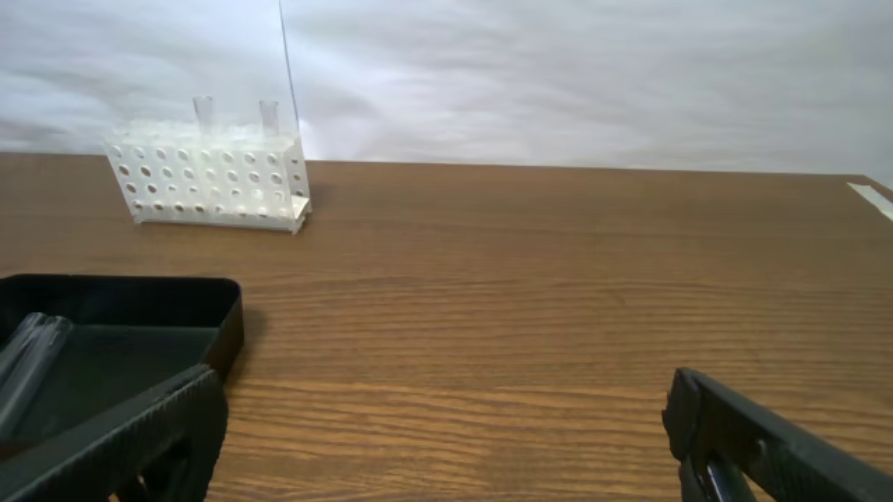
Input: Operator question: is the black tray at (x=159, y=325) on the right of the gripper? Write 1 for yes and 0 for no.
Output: 0
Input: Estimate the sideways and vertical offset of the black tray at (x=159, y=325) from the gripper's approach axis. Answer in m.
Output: 0.220 m left, then 0.137 m down
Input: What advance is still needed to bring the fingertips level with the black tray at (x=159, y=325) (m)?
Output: 0.201 m
